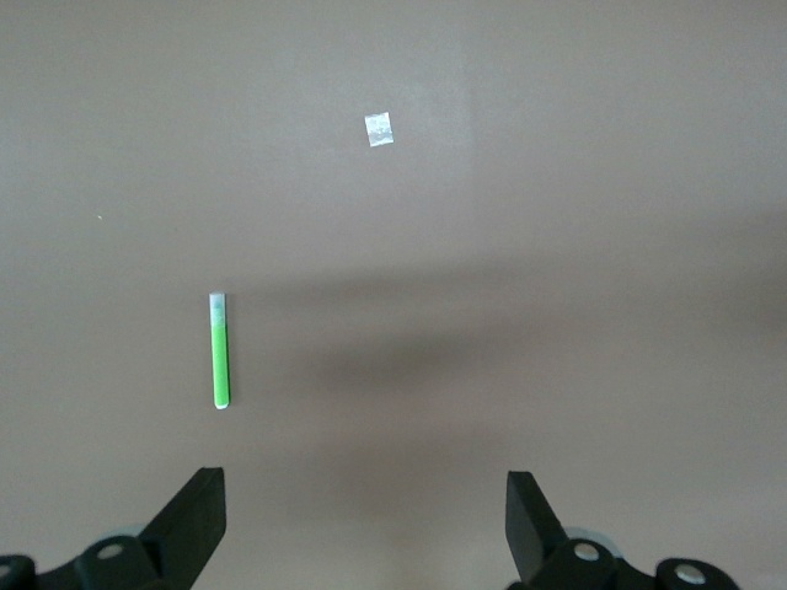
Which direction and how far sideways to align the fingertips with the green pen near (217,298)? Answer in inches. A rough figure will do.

left: 7 in

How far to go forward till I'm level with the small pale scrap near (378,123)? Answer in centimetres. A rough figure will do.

32 cm

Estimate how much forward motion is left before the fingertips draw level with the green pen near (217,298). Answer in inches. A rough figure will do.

14 in

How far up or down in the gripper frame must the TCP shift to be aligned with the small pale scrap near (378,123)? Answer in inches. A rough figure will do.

up: 8 in

